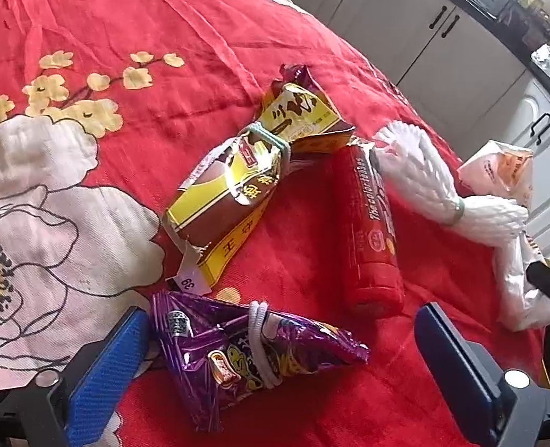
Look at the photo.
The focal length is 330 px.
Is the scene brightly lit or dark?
It is brightly lit.
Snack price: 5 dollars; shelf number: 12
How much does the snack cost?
The snack costs 5 dollars.
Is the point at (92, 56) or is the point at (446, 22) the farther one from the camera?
the point at (446, 22)
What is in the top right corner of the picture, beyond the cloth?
Pale cabinets with dark handles
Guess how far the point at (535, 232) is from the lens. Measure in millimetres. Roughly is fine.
673 mm
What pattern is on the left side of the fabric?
Large pale flowers and small yellow blossoms
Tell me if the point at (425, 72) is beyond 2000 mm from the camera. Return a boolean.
false
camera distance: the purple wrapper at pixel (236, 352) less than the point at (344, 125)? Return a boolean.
true
